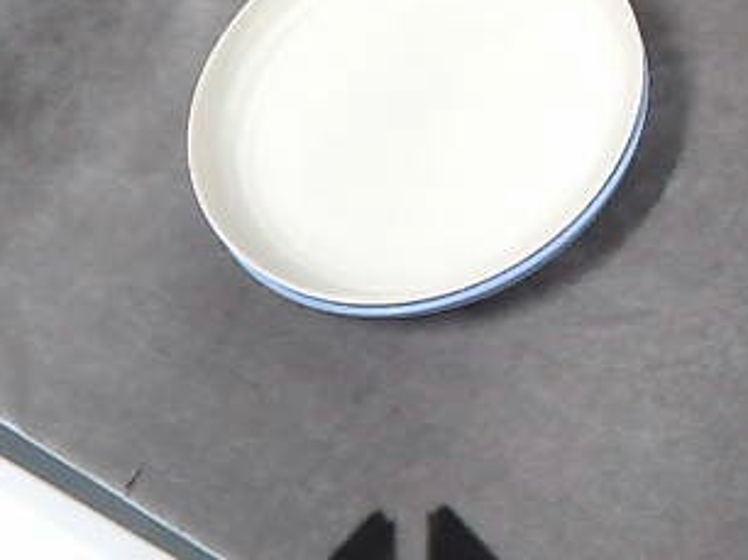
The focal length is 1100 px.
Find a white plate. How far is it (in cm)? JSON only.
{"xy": [421, 108], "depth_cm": 49.9}
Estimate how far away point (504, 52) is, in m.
0.496
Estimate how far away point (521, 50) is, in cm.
49.3
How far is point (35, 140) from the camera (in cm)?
58.1
